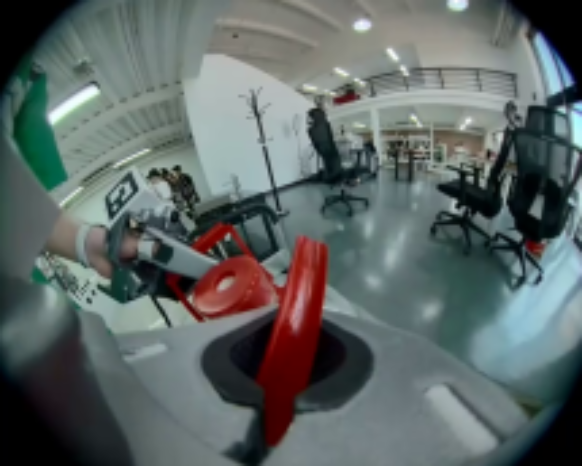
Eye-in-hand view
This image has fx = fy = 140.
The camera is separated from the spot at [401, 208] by 5ft.
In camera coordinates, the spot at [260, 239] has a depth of 5ft.
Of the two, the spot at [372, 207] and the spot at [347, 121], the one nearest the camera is the spot at [372, 207].
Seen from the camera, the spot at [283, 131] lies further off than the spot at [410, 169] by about 2ft.
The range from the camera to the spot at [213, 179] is 7ft.
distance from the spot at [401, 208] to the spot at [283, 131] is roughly 10ft
